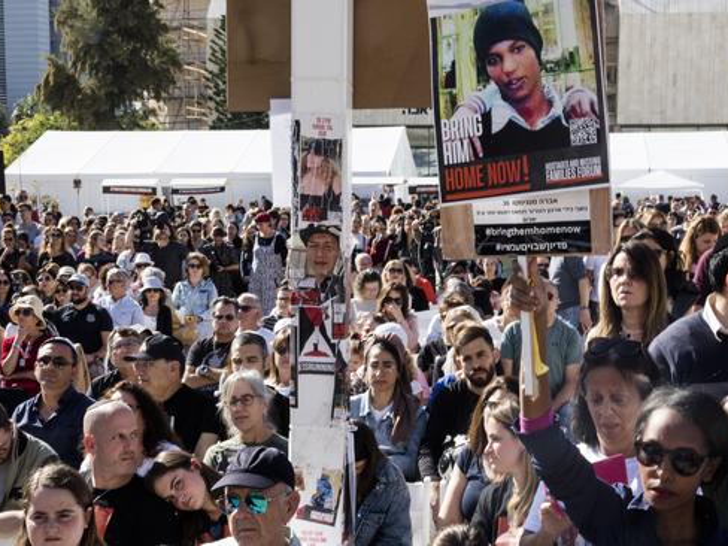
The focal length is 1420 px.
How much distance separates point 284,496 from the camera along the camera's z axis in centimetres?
415

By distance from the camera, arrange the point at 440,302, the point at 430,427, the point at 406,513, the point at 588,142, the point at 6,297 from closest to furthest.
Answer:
the point at 588,142, the point at 406,513, the point at 430,427, the point at 440,302, the point at 6,297

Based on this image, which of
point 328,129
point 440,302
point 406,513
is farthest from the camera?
point 440,302

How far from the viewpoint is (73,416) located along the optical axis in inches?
282

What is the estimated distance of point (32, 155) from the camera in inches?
1554

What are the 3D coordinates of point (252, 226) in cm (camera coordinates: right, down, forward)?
(-156, -66, 2002)

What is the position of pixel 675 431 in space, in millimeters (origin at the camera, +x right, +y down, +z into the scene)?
(709, 362, 3228)

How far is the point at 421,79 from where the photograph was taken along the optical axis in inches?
186

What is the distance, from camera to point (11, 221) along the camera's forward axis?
2359 centimetres

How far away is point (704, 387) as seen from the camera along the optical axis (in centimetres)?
443

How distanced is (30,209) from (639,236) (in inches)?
835

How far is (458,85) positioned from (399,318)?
6.68 metres

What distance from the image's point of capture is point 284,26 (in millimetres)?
4885

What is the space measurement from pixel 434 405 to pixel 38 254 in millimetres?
12707

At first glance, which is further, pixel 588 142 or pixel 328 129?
pixel 328 129

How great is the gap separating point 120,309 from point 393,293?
287 cm

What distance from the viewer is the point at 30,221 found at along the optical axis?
25.8 m

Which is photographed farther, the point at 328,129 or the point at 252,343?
the point at 252,343

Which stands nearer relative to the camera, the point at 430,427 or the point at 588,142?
the point at 588,142

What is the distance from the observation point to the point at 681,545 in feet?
10.5

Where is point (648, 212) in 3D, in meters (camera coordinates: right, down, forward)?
(2.49, -0.53, 12.40)

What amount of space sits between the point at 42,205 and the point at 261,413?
32.4m

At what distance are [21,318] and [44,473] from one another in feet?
18.9
